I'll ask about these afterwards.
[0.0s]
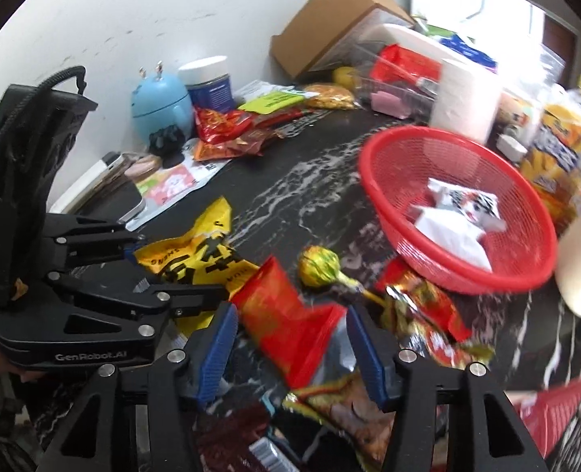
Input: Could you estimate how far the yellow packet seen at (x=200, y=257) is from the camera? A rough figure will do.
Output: That's 15cm.
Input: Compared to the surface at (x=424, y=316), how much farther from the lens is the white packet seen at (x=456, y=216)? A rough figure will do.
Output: My estimate is 5cm.
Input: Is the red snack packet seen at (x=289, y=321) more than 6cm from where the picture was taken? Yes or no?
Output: yes
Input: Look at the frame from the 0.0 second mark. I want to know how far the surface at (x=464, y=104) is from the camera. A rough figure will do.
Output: 18cm or so.
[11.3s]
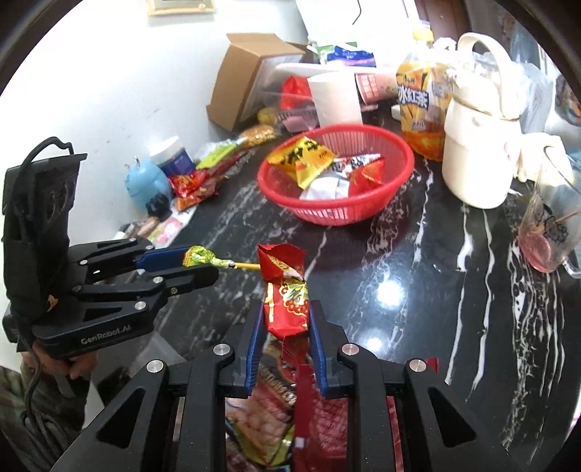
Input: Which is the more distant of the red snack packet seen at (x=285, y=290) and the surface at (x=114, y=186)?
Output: The more distant is the surface at (x=114, y=186).
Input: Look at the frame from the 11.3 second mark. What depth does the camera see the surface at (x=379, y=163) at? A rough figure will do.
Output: Approximately 21cm.
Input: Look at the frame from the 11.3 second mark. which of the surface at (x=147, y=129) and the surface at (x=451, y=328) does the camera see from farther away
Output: The surface at (x=147, y=129) is farther.
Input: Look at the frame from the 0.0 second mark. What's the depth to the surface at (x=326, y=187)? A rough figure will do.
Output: I'd estimate 24cm.
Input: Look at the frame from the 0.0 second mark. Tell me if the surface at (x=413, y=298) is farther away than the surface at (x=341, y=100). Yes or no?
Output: no
